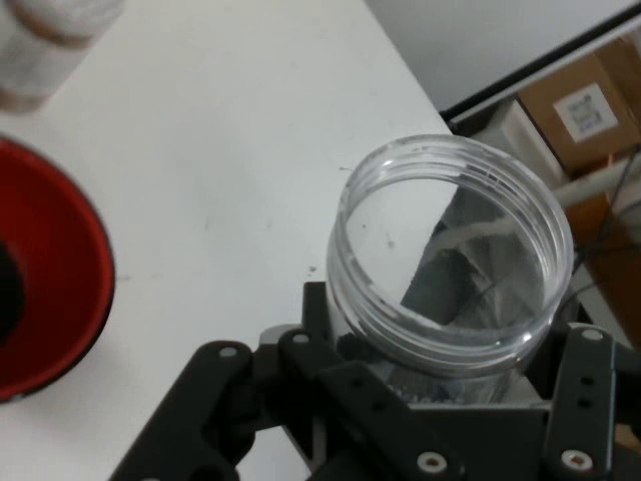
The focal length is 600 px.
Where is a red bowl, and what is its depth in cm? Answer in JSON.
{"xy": [50, 282], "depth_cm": 37.7}
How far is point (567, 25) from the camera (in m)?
1.09
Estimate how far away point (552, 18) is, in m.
1.10
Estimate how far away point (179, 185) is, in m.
0.50
